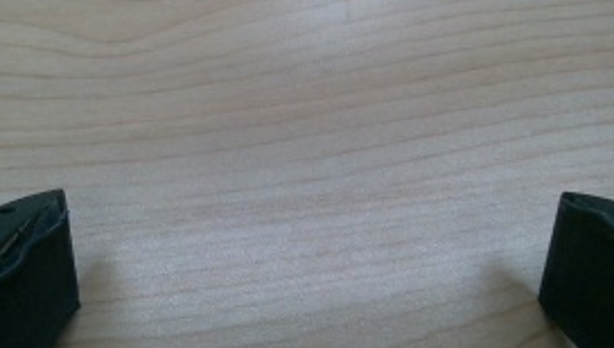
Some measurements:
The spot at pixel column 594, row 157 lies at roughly 0.118 m from the camera.
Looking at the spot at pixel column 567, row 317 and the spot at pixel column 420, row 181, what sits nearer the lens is the spot at pixel column 567, row 317.
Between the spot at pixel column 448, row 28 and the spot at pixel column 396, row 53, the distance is 0.016 m.
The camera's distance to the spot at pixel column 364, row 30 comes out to 0.130 m.
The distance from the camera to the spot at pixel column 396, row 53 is 0.128 m.
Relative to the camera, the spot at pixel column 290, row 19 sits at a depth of 0.130 m.
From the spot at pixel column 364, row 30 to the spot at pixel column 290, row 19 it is 0.019 m.
